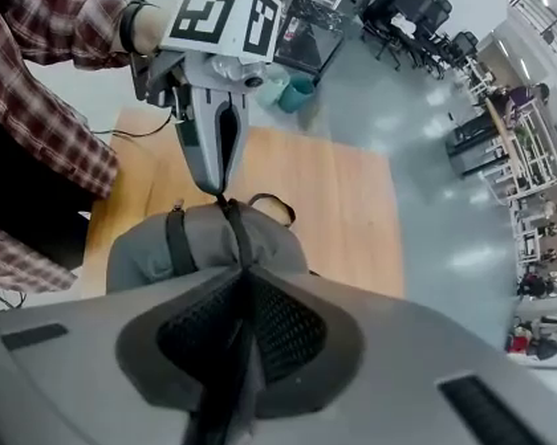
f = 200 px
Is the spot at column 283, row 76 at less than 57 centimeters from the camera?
No
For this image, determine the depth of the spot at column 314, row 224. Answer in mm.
Approximately 611 millimeters
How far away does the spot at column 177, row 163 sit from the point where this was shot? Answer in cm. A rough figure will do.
Approximately 48 centimeters
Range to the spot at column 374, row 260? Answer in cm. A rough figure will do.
Approximately 69 centimeters
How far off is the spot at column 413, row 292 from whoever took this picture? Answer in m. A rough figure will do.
Approximately 1.74 meters
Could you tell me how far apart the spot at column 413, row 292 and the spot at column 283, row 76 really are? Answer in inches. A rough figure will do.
Approximately 87 inches
